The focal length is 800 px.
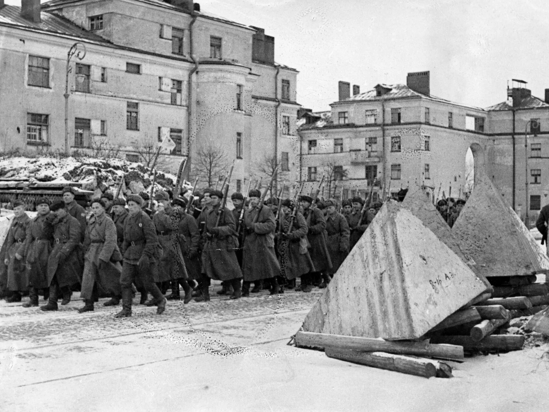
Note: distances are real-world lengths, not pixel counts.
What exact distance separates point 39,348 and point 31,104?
76.4ft

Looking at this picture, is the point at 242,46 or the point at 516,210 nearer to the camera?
the point at 516,210

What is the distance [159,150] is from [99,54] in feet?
48.9

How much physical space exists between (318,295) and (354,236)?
3056mm

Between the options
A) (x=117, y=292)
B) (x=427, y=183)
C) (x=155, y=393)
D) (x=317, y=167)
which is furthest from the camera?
(x=317, y=167)

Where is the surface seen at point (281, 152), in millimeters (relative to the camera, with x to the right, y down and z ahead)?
(255, -1869, 27898)

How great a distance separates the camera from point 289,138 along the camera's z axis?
30982mm

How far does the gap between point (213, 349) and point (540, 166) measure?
3723 cm

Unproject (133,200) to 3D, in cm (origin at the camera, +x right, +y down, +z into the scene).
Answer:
(-192, -7, 1087)

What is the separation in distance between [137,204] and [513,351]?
5340 mm

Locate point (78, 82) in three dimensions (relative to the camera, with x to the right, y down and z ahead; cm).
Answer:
(-773, -486, 3135)

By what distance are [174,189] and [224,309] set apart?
284 inches

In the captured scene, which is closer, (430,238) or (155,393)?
(155,393)

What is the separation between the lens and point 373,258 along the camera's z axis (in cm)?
790

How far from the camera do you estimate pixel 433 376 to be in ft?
23.1

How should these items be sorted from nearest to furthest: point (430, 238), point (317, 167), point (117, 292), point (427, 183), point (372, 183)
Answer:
1. point (430, 238)
2. point (117, 292)
3. point (372, 183)
4. point (427, 183)
5. point (317, 167)

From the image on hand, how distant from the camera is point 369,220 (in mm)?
16721

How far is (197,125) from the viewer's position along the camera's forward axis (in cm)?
3426

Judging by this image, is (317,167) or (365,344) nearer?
(365,344)

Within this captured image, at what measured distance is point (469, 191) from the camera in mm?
30998

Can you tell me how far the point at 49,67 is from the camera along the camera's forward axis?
30.1 m

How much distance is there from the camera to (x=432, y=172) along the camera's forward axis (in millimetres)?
23451

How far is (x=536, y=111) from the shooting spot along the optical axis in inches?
1506
